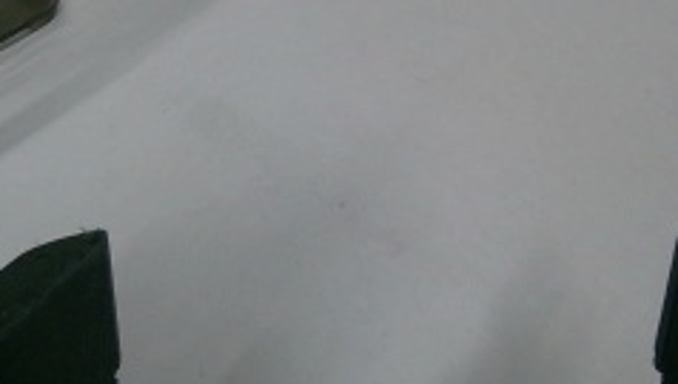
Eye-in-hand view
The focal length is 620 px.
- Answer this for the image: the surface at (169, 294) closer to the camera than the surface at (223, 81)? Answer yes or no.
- yes
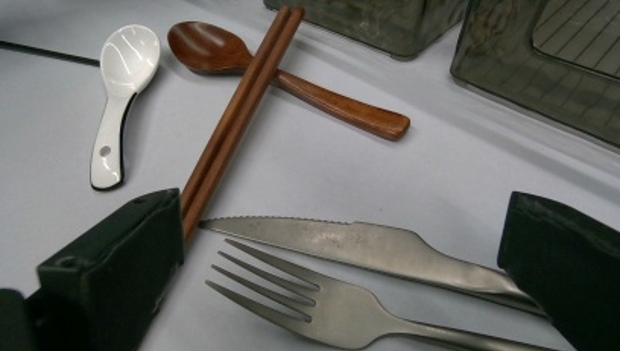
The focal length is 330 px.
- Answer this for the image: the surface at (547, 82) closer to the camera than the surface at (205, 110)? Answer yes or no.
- yes
